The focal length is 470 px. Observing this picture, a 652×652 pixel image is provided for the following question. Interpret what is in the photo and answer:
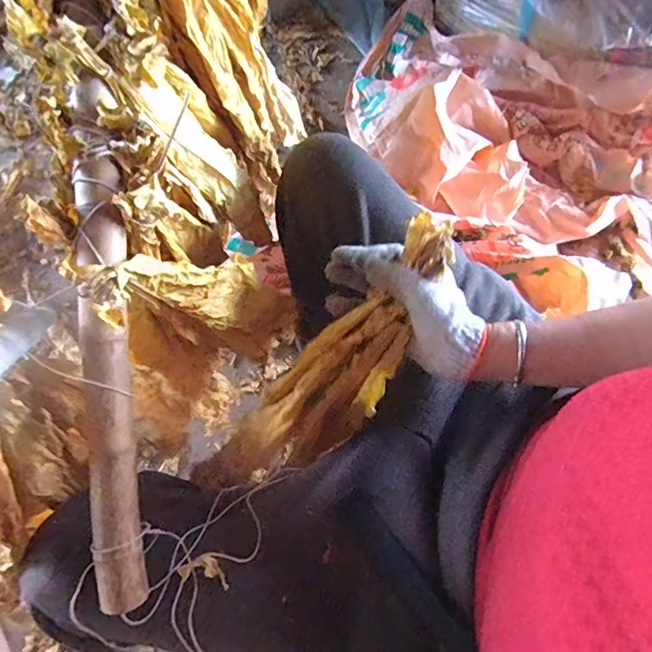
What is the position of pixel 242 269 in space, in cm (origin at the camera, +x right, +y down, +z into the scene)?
(-9.1, -6.1, 51.1)

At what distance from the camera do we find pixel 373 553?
413mm

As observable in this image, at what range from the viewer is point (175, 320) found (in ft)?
1.525

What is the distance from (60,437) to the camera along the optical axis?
1.396ft

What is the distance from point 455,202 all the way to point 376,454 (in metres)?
0.655

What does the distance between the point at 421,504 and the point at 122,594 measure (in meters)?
0.255

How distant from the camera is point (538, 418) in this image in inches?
16.34

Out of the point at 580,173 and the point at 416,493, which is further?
the point at 580,173

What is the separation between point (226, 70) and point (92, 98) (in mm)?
197

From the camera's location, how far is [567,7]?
0.917 meters

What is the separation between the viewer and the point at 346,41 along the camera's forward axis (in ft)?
4.065

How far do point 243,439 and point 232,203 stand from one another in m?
0.266

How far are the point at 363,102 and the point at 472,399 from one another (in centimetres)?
87.7

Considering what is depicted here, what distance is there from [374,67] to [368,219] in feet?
2.689

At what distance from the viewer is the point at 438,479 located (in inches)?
17.17

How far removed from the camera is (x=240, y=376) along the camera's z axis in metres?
0.911

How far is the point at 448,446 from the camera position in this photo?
44.4cm

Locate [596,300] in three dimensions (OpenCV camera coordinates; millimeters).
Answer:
(516, -49, 899)

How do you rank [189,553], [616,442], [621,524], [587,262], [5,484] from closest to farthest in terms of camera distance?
[621,524]
[616,442]
[5,484]
[189,553]
[587,262]

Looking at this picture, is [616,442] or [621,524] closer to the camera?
[621,524]

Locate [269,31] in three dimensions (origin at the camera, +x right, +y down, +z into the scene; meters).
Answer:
(-0.147, -0.772, 1.235)

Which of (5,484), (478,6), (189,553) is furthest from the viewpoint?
(478,6)

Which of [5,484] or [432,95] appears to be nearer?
[5,484]
